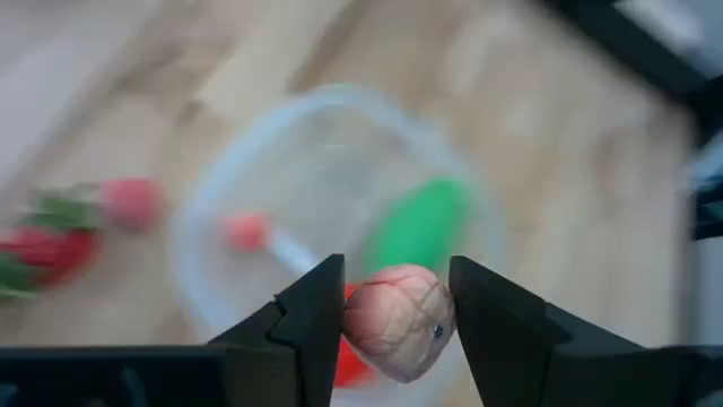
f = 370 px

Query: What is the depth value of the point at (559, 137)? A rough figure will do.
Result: The point at (559, 137) sits about 13 inches away.
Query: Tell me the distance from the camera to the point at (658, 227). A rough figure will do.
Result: About 14 inches from the camera.
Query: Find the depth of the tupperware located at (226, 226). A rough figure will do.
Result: 9 inches from the camera.
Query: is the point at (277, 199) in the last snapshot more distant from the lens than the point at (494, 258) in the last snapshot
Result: No
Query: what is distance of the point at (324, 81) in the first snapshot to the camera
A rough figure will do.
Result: 11 inches from the camera.
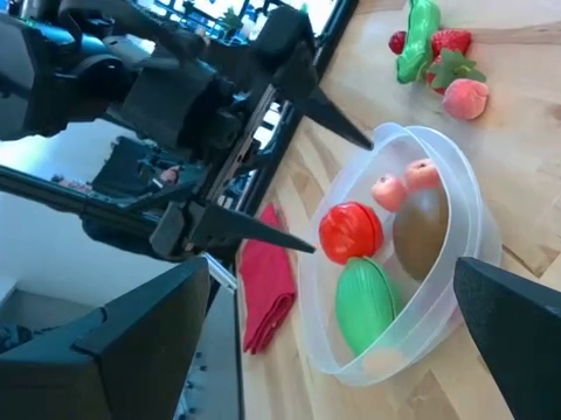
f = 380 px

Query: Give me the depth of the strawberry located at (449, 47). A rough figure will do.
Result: Depth: 12 inches.
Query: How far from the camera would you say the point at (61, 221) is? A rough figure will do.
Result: Depth: 142 inches.
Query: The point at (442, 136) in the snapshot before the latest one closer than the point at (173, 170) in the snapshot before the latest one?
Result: No
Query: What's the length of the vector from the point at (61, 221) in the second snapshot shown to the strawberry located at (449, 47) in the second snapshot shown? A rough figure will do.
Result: 155 inches
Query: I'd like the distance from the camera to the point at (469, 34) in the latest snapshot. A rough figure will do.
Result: 12 inches from the camera.
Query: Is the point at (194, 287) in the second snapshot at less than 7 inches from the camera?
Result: Yes
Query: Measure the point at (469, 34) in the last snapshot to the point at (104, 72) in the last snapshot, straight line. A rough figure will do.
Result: Estimated: 11 inches.
